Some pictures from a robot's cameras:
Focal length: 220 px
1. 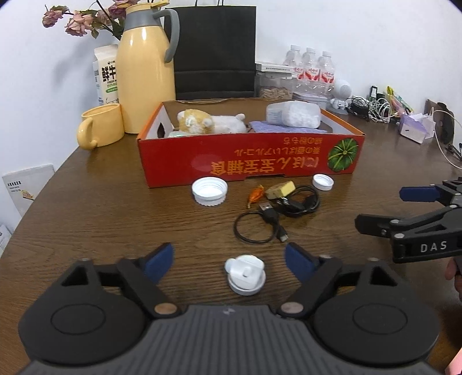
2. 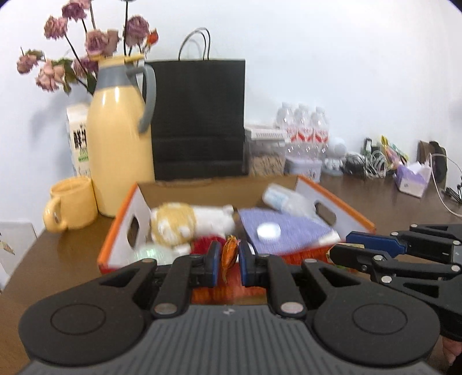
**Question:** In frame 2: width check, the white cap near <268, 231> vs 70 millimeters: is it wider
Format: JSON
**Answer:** {"estimate": false}

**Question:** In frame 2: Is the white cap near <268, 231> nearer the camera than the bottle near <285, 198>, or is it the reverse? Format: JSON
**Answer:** {"estimate": "white cap"}

